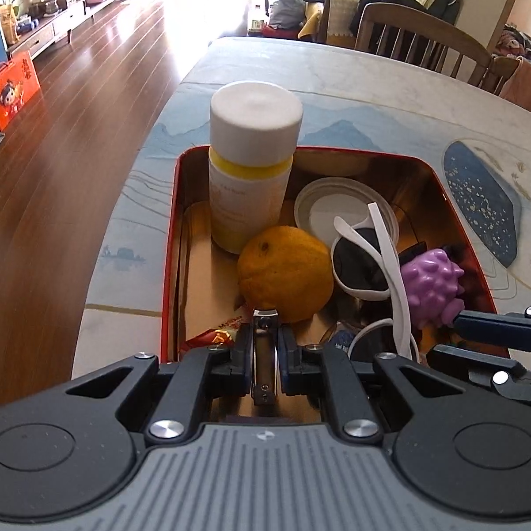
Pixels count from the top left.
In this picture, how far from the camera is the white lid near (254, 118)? 5.4 inches
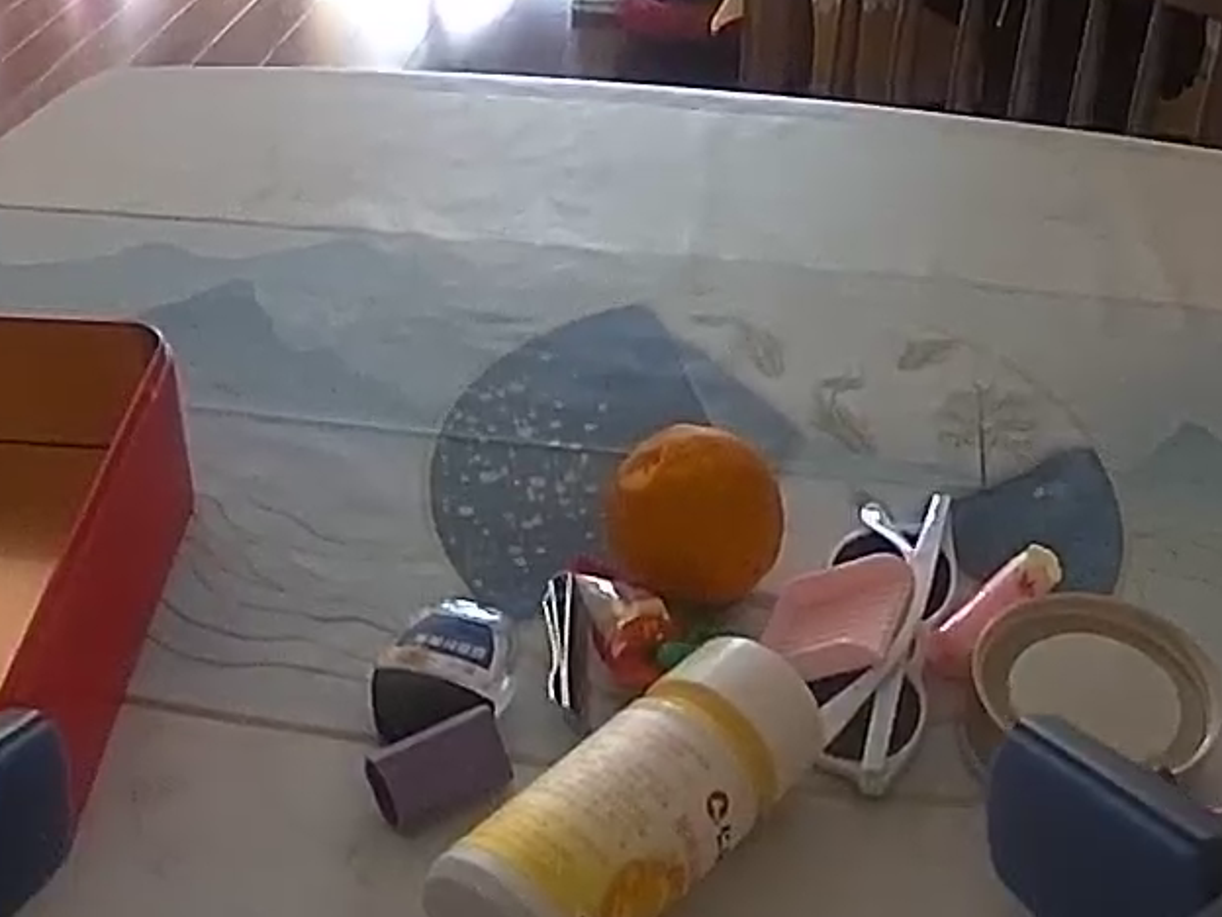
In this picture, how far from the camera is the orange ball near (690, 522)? 16.6 inches
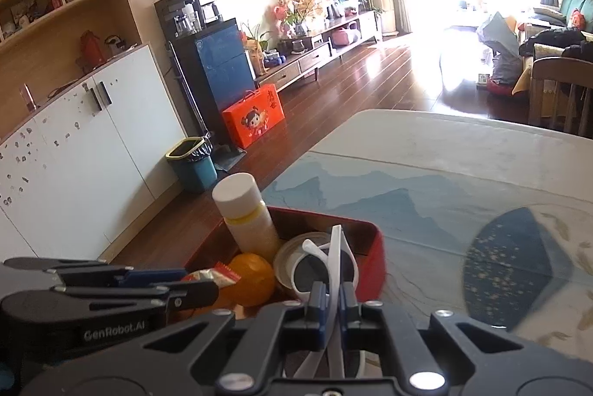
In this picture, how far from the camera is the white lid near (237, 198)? 11.3 inches
